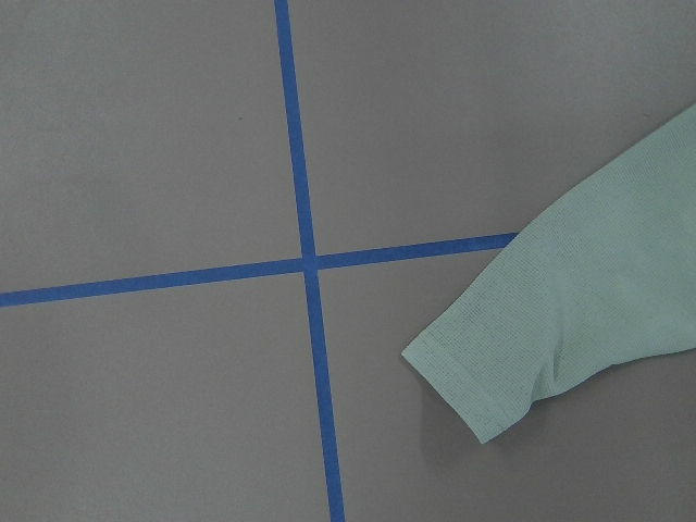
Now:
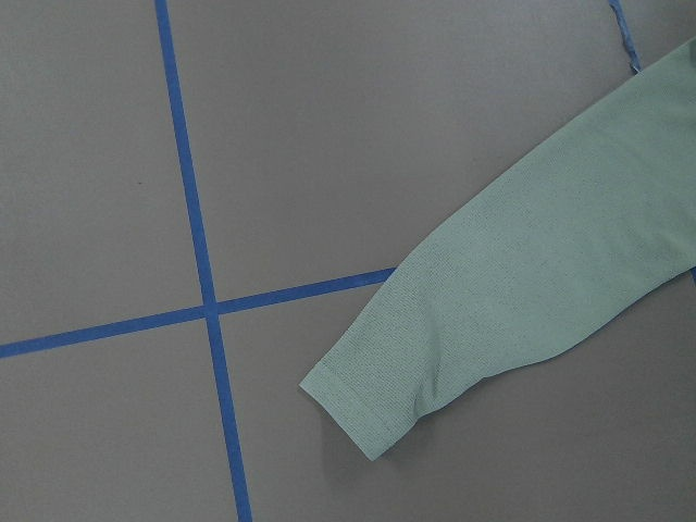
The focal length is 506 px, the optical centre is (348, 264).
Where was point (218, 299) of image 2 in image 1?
[318, 252]
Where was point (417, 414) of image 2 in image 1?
[532, 398]
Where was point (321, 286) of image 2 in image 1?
[432, 247]
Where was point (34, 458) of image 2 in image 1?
[117, 404]
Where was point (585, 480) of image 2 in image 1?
out of view
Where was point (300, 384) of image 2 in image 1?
[402, 353]
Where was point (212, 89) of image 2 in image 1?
[324, 18]
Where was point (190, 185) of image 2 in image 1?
[295, 124]
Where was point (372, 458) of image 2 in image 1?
[483, 441]
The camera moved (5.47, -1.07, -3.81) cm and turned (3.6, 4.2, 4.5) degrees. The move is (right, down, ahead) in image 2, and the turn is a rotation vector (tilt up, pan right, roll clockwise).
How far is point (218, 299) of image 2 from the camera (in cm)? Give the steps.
Same point in image 1: (318, 252)
Lens distortion: small
Corrected for the turn = (318, 252) rotated by (-3.6, -4.2, -4.5) degrees = (281, 288)
Disparity in x = 281 - 218 = 63 px
Pixels from centre = 281 - 348 = -67 px
Depth = (focal length * move right - pixels from centre * move ahead) / disparity = (506 * 5.47 - (-67) * (-3.81)) / 63 = (2767.82 - 255.27) / 63 = 2512.55 / 63 = 39.9 cm
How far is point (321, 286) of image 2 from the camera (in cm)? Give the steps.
Same point in image 1: (432, 247)
Lens distortion: small
Corrected for the turn = (432, 247) rotated by (-3.6, -4.2, -4.5) degrees = (394, 274)
Disparity in x = 394 - 321 = 73 px
Pixels from centre = 394 - 348 = 46 px
Depth = (focal length * move right - pixels from centre * move ahead) / disparity = (506 * 5.47 - 46 * (-3.81)) / 73 = (2767.82 - (-175.26)) / 73 = 2943.08 / 73 = 40.3 cm
